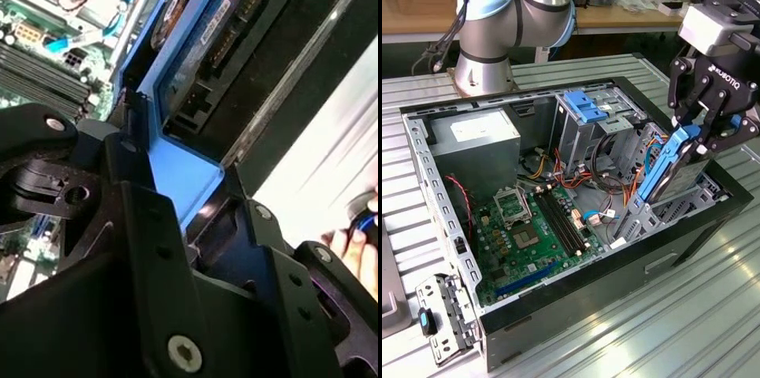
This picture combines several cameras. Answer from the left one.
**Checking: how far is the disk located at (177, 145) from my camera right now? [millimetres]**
Roughly 138 millimetres from the viewpoint.

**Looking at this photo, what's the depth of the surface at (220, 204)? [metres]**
Approximately 0.134 metres.

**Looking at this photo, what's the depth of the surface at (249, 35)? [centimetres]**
Looks like 13.3 centimetres.

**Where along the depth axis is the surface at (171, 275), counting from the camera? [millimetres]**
Somewhere near 78 millimetres.

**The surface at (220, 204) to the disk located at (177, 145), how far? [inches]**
They're about 0.9 inches apart.

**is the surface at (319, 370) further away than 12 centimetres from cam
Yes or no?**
no

